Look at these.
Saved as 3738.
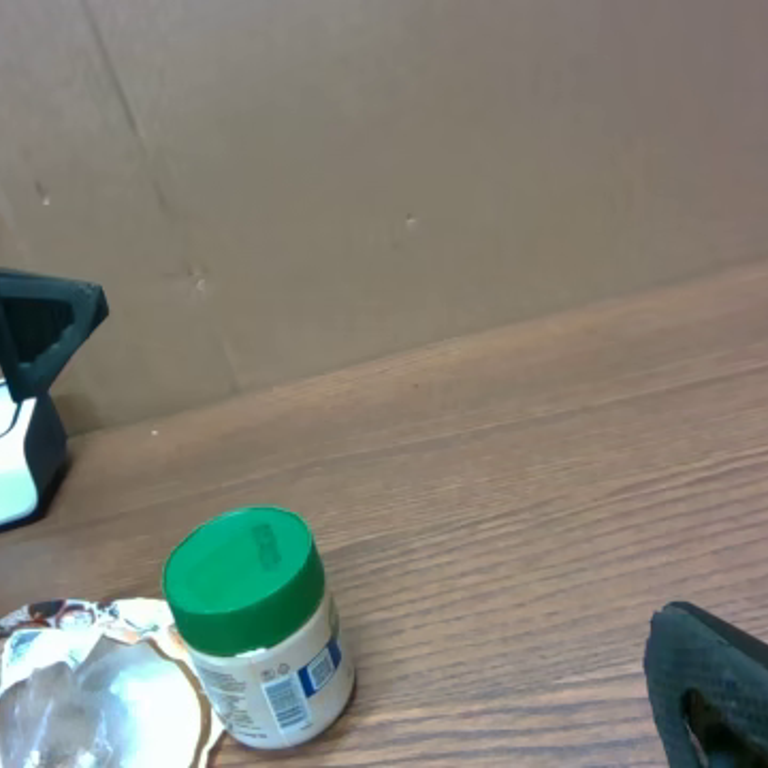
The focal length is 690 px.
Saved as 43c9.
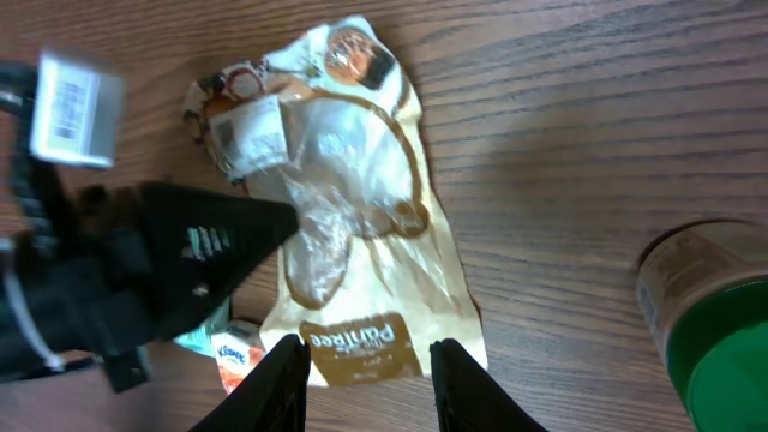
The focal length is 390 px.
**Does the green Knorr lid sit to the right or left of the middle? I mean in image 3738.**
left

